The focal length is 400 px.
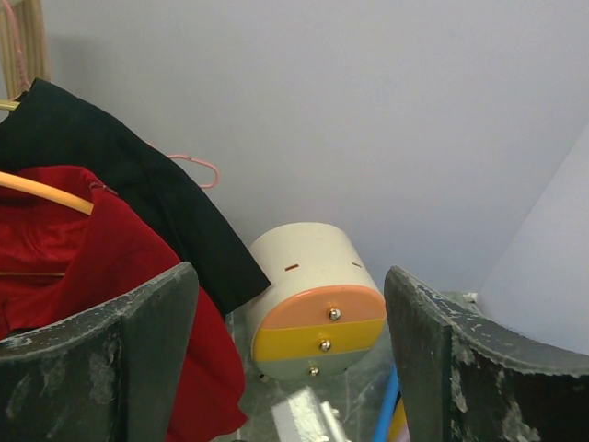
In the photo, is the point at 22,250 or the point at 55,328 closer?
the point at 55,328

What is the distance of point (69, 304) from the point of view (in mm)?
319

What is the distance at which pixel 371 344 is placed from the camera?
0.707m

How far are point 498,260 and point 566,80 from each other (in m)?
0.452

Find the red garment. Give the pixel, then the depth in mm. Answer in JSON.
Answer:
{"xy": [28, 249], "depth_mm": 336}

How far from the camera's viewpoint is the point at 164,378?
0.115m

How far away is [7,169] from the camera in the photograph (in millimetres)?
327

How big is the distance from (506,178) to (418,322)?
0.847m

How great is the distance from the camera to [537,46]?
2.182ft

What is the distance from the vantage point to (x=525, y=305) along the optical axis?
2.935ft

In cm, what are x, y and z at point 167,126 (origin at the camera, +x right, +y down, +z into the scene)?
(-21.0, -15.7, 66.9)

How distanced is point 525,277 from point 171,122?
0.833 m

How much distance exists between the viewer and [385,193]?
81.4cm

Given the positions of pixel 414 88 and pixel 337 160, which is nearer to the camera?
pixel 414 88

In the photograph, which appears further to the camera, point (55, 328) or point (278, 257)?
point (278, 257)

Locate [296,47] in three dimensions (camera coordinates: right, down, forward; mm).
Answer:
(4, -271, 620)

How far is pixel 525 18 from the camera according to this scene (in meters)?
0.635

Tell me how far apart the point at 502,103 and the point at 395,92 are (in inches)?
8.49
